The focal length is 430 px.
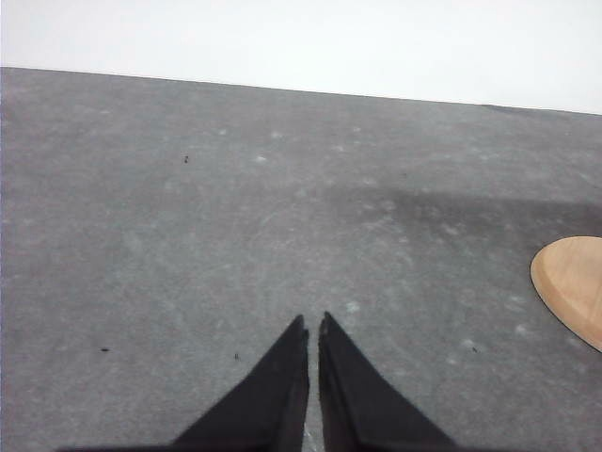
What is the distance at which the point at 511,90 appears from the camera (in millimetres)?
736

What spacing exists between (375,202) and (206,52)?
0.419 meters

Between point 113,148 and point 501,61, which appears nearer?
point 113,148

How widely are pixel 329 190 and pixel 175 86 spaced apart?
36.9 cm

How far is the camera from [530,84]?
731 millimetres

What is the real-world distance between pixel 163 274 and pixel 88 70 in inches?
20.65

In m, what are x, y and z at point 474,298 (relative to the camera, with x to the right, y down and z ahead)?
(0.118, 0.054, 0.314)

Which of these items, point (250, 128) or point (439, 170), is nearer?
point (439, 170)

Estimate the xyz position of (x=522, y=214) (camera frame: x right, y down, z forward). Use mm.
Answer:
(211, -11, 432)

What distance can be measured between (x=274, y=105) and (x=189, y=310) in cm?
42.6

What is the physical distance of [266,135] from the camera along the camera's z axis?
53.8 cm

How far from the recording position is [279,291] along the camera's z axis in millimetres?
298

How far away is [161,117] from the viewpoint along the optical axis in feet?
1.797

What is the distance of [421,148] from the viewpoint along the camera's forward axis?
0.554m

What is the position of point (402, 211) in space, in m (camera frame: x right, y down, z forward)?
(0.085, -0.014, 0.411)

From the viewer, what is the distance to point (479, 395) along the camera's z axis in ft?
0.800

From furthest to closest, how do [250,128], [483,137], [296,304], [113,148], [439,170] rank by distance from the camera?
[483,137]
[250,128]
[439,170]
[113,148]
[296,304]

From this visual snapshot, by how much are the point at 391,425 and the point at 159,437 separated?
0.556 ft

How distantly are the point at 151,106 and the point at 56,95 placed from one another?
129mm

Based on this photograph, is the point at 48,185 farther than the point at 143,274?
Yes

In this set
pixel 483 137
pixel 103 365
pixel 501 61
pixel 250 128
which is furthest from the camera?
pixel 501 61

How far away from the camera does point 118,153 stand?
449mm

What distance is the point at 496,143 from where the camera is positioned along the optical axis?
59.5 cm
